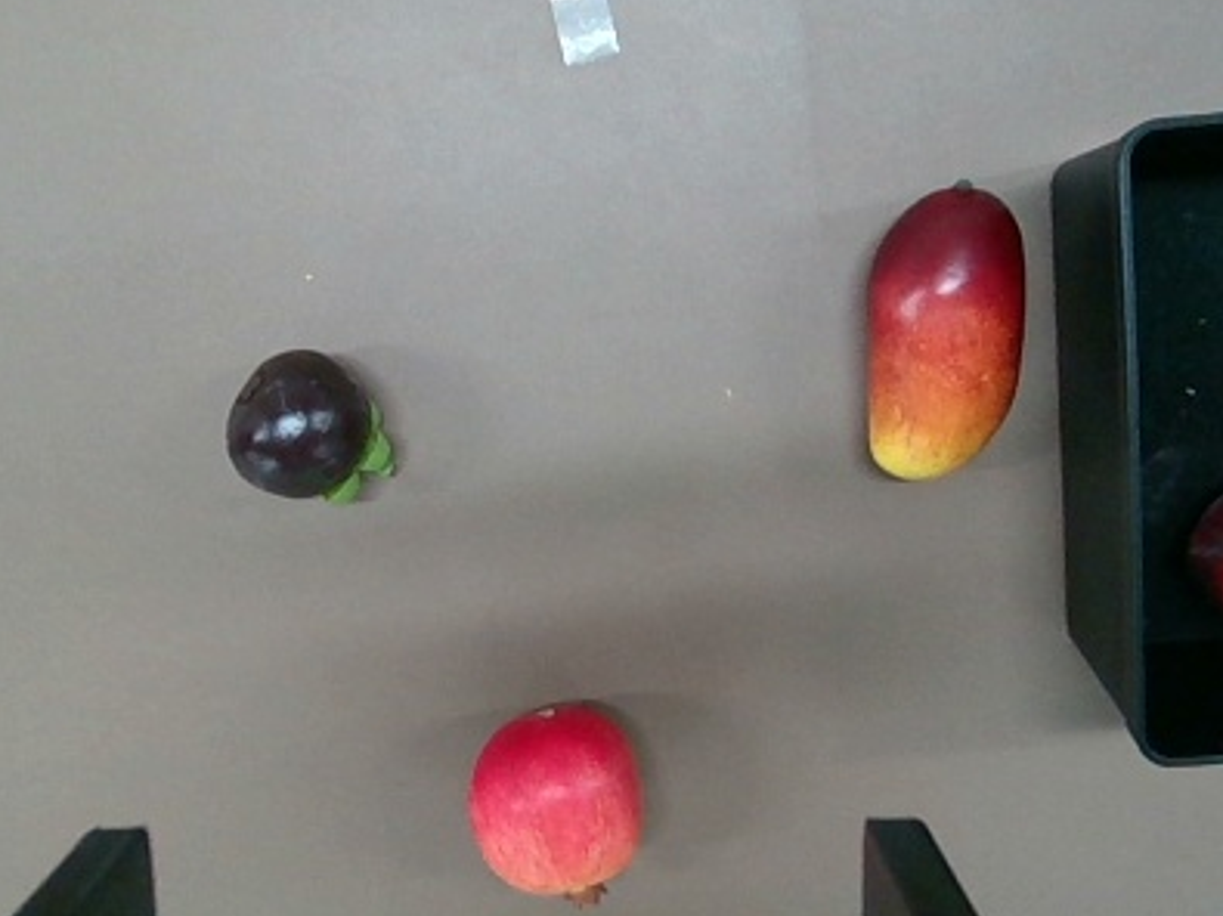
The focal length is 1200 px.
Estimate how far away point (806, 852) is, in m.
0.562
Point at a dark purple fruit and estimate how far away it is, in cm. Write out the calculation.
Position in the image: (304, 431)
Opposite edges: (258, 370), (349, 499)
Size in pixels = √((349 − 258)² + (499 − 370)²) = 158 px
True size ≈ 6.9 cm
Depth = focal length × true size ÷ size in pixels = 1200 × 6.9 ÷ 158 = 52.4 cm
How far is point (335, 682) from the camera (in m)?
0.558
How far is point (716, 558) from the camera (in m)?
0.541
